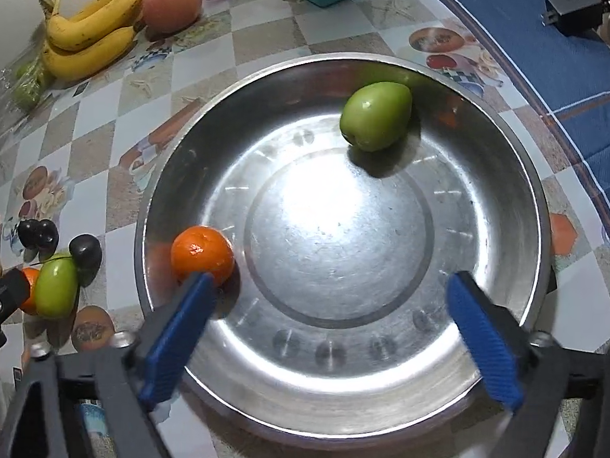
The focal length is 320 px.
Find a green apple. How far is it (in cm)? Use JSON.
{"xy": [377, 112], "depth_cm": 18.6}
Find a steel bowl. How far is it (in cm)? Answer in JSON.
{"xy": [331, 342], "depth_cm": 16.0}
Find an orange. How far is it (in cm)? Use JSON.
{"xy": [200, 248], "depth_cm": 16.2}
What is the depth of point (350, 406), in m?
0.132
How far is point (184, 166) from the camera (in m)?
0.195
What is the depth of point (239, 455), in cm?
13.0
